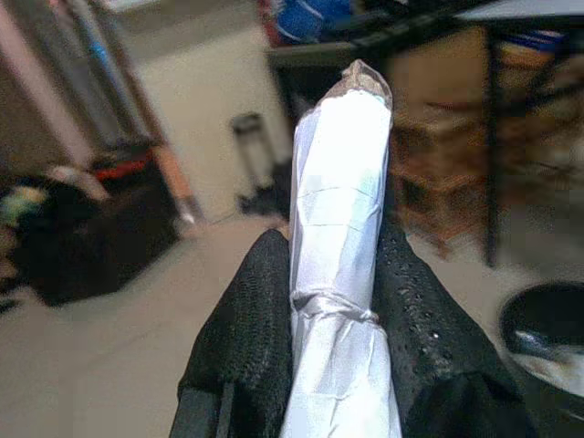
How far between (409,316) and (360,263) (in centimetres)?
1.3

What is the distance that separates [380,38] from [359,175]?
3.532 ft

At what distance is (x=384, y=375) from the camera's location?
0.061 meters

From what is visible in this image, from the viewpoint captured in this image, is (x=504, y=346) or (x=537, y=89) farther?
(x=537, y=89)

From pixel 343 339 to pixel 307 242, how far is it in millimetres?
20

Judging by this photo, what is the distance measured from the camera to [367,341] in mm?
63

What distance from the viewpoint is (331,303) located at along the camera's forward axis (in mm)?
66

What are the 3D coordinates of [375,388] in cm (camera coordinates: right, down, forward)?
(1.3, 2.7, 6.0)

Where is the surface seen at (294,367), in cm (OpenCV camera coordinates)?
(-0.1, 2.5, 6.3)

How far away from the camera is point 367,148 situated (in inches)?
3.20

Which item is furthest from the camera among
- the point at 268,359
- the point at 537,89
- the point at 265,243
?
the point at 537,89

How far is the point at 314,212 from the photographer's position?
0.076 meters

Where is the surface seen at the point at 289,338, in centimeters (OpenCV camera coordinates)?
(-0.1, 2.1, 6.5)

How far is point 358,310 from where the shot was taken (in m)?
0.066

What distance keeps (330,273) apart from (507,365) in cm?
73.3

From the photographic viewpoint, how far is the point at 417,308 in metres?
0.063

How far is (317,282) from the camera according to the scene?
69 millimetres

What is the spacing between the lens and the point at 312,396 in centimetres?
5.9

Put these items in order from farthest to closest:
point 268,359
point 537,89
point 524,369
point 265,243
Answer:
point 537,89, point 524,369, point 265,243, point 268,359

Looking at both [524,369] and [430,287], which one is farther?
[524,369]

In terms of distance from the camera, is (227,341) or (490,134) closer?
(227,341)
